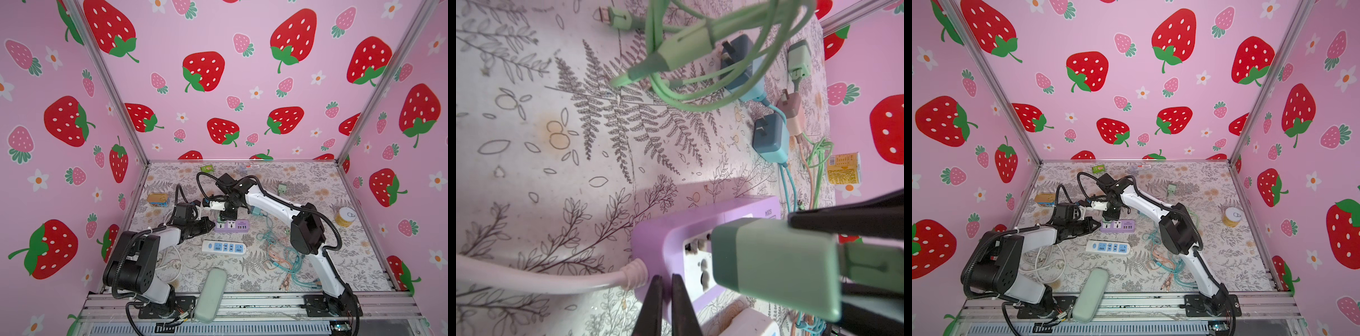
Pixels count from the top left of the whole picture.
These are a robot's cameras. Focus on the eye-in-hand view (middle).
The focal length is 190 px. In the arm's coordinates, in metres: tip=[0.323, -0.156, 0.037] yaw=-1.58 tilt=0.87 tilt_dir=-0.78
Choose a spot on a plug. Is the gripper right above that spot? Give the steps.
Plug: at (773, 263)
Spot straight below the gripper: (647, 276)
Offset right in the image ≈ 0.015 m
Offset up in the image ≈ 0.018 m
Image right, in the arm's axes = (cos(yaw), sin(yaw)) = (cos(-1.58), sin(-1.58)) = (-0.009, -1.000)
Image up, in the arm's axes = (-sin(yaw), cos(yaw)) = (1.000, -0.009)
Move = offset right × image right + offset up × image up = 0.015 × (-0.009, -1.000) + 0.018 × (1.000, -0.009) = (0.018, -0.015) m
Goal = tip + move = (0.323, -0.156) + (0.018, -0.015) = (0.341, -0.171) m
Distance to move = √(0.018² + (-0.015)²) = 0.023 m
Lined up (within 0.02 m)? 0.023 ≥ 0.02, so no
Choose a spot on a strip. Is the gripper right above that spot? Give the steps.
Strip: at (656, 242)
Spot straight below the gripper: (647, 276)
Offset right in the image ≈ -0.002 m
Offset up in the image ≈ 0.020 m
Image right, in the arm's axes = (cos(yaw), sin(yaw)) = (cos(-1.58), sin(-1.58)) = (-0.009, -1.000)
Image up, in the arm's axes = (-sin(yaw), cos(yaw)) = (1.000, -0.009)
Move = offset right × image right + offset up × image up = -0.002 × (-0.009, -1.000) + 0.020 × (1.000, -0.009) = (0.020, 0.002) m
Goal = tip + move = (0.323, -0.156) + (0.020, 0.002) = (0.343, -0.154) m
Distance to move = √(0.020² + 0.002²) = 0.02010 m
Lined up (within 0.02 m)? 0.02010 ≥ 0.02, so no
